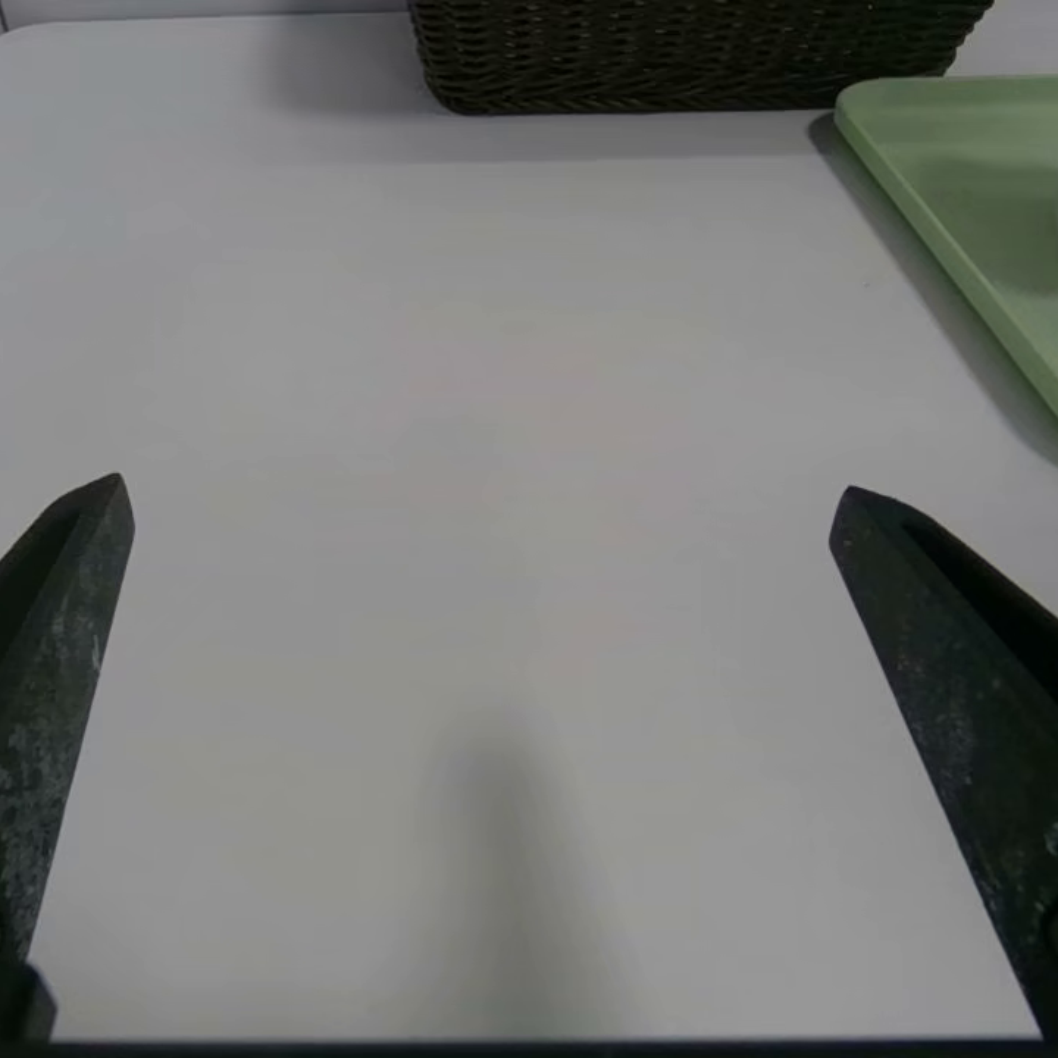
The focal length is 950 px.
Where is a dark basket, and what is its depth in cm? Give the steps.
Pixel: (522, 56)
Endpoints: (420, 57), (954, 57)
Size in the image = 954 − 420 = 534 px
Real size ≈ 23.4 cm
Depth = focal length × real size ÷ size in the image = 950 × 23.4 ÷ 534 = 41.6 cm
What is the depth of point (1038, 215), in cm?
35.0
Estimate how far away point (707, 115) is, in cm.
43.1
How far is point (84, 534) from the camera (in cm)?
10.7
